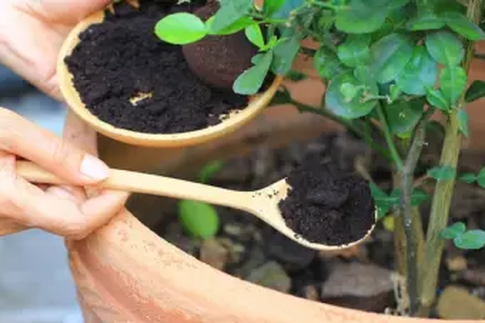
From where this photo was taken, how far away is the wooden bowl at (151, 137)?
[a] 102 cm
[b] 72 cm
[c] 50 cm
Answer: b
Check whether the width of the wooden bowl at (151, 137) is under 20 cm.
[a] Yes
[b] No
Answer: a
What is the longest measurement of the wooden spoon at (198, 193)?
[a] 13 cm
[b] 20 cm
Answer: b
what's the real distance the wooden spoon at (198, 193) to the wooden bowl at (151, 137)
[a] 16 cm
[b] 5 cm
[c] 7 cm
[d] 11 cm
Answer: b
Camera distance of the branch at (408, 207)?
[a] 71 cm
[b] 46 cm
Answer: a
